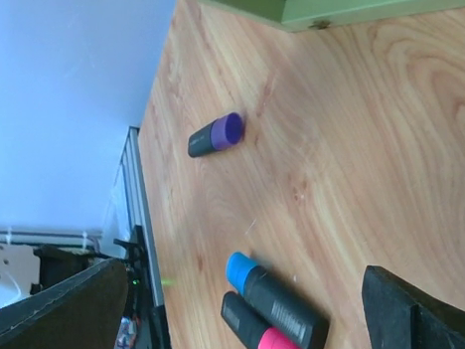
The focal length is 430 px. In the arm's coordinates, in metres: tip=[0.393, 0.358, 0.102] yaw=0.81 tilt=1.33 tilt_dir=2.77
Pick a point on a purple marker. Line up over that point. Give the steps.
Purple marker: at (219, 136)
Where the gripper would land: (404, 280)
Error right in the picture ≈ -0.161 m
Error up in the picture ≈ 0.128 m
Picture right, in the arm's axes = (cos(yaw), sin(yaw)) = (cos(0.81), sin(0.81)) = (0.689, 0.724)
Picture up, in the arm's axes = (-sin(yaw), cos(yaw)) = (-0.724, 0.689)
Move = error right · picture right + error up · picture up = -0.161 · (0.689, 0.724) + 0.128 · (-0.724, 0.689) = (-0.204, -0.028) m
New position = tip + move = (0.393, 0.358) + (-0.204, -0.028) = (0.189, 0.330) m
Length of the move = √((-0.204)² + (-0.028)²) = 0.206 m
Lined up before the move (within 0.02 m)? 0.206 ≥ 0.02, so no
